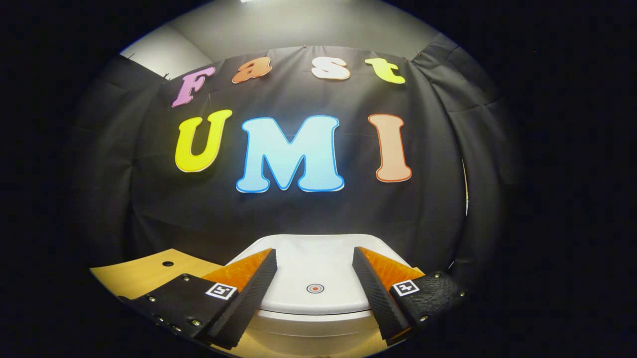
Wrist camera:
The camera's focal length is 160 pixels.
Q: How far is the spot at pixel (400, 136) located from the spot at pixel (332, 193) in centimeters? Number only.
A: 38.3
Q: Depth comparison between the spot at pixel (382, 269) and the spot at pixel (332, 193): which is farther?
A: spot at pixel (332, 193)
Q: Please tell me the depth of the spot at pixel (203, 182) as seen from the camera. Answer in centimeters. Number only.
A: 51.1
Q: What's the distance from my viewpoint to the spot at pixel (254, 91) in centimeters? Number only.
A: 56.9
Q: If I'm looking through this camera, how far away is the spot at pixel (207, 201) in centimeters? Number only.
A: 50.5
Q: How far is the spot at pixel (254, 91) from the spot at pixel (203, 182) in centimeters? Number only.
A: 50.0
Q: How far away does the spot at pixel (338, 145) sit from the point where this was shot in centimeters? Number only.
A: 53.3
